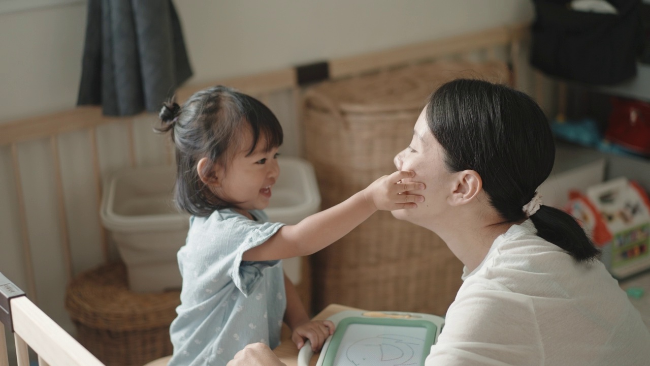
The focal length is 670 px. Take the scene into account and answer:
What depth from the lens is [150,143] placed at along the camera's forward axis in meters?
2.21

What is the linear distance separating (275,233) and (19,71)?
3.74 feet

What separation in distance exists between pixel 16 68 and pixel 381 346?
4.48ft

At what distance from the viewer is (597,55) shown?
2.76m

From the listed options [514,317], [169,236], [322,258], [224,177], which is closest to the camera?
[514,317]

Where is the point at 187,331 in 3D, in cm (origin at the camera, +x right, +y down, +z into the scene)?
(-26, 28, 126)

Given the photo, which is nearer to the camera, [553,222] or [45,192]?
[553,222]

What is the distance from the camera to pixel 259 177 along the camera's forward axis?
1.28m

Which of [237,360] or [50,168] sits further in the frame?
[50,168]

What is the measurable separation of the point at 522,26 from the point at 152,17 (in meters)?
1.77

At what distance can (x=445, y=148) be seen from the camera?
107 cm

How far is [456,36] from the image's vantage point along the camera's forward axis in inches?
110

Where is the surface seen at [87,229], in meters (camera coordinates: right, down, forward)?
(-0.76, 0.15, 2.14)

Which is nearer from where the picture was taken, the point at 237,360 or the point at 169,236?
the point at 237,360

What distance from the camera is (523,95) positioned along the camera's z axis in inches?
41.4

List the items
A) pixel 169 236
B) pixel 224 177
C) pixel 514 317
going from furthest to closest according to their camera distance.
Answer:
pixel 169 236, pixel 224 177, pixel 514 317

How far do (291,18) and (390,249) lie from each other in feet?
2.90

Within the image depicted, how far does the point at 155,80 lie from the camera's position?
6.24 ft

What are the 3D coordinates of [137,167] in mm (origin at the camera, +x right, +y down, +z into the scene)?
(-607, -50, 2178)

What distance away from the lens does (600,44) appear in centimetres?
274

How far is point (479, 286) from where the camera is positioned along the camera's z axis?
935 millimetres

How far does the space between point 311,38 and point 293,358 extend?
1.53 meters

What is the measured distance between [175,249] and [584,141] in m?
2.02
